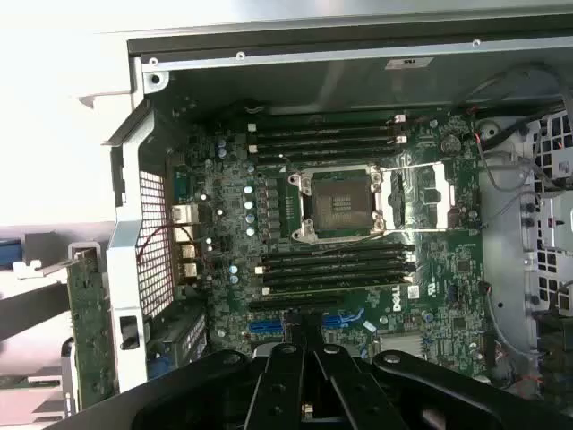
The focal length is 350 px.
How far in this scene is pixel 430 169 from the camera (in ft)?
1.161

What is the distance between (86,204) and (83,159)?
47 mm

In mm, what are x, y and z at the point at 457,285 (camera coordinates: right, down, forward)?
(177, 68, 361)

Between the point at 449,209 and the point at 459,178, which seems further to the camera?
the point at 459,178

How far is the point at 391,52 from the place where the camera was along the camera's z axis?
0.204 m

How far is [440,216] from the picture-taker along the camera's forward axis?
1.030ft

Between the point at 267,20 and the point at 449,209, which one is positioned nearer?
the point at 267,20

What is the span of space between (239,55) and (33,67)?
290mm

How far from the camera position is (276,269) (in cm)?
35.0

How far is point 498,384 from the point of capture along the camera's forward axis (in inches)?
14.35

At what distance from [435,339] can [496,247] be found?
0.118 m

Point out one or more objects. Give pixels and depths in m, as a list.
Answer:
- green motherboard [233, 178]: 0.351 m

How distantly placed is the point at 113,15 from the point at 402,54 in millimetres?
165

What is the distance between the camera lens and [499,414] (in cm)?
7.5

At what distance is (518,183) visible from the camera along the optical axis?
368mm

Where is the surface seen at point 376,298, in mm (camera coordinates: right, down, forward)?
(92, 81, 359)

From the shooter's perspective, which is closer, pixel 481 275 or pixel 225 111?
pixel 225 111

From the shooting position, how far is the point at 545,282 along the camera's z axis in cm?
35.7
